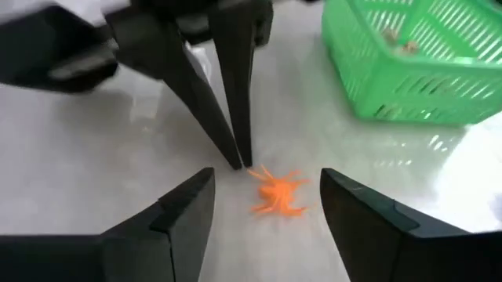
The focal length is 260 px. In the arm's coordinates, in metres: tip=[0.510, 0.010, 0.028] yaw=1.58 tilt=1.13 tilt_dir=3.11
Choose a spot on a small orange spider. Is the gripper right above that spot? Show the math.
Small orange spider: pixel (276, 193)
Where the gripper would land: (266, 212)
Offset right in the picture: about 0.006 m
Offset up in the picture: about 0.011 m
Picture right, in the arm's axes = (cos(yaw), sin(yaw)) = (cos(1.58), sin(1.58)) = (-0.009, 1.000)
Picture up, in the arm's axes = (-sin(yaw), cos(yaw)) = (-1.000, -0.009)
Move = offset right * picture right + offset up * picture up = 0.006 * (-0.009, 1.000) + 0.011 * (-1.000, -0.009) = (-0.011, 0.006) m
New position = tip + move = (0.510, 0.010) + (-0.011, 0.006) = (0.499, 0.016) m
Distance to move = sqrt((-0.011)^2 + 0.006^2) = 0.013 m
Lined up (within 0.02 m)? 0.013 < 0.02, so yes
